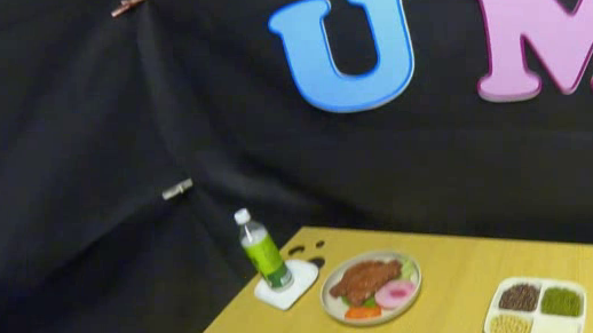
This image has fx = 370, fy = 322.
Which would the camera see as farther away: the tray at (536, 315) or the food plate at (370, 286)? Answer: The food plate
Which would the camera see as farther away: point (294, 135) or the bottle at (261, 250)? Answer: Point (294, 135)
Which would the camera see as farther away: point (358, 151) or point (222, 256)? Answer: Point (222, 256)
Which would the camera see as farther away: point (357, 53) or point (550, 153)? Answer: Point (357, 53)
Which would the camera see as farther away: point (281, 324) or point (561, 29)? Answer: Point (281, 324)
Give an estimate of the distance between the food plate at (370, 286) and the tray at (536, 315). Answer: Approx. 31.9 cm
